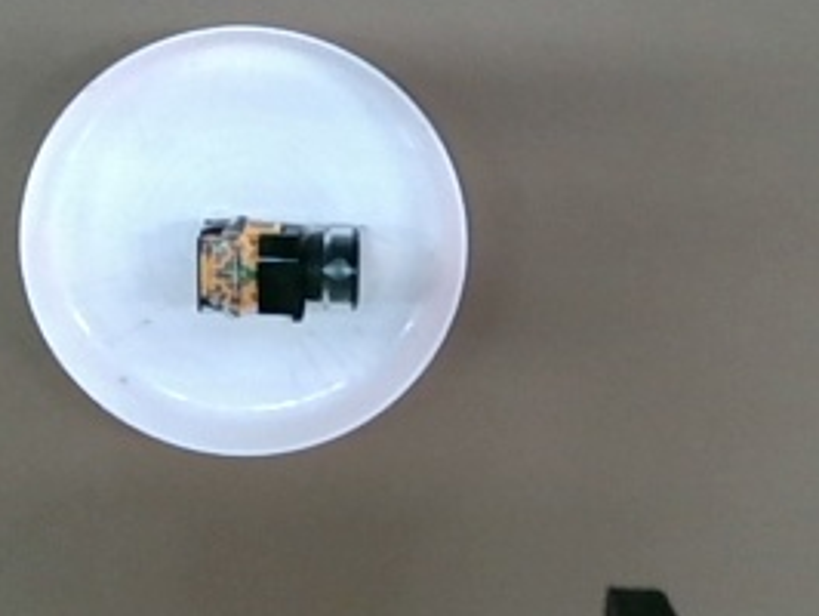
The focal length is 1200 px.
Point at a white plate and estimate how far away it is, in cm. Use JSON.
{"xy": [217, 124], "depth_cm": 49.7}
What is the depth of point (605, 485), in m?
0.545
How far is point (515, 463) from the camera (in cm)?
54.2
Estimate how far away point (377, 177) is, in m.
0.505
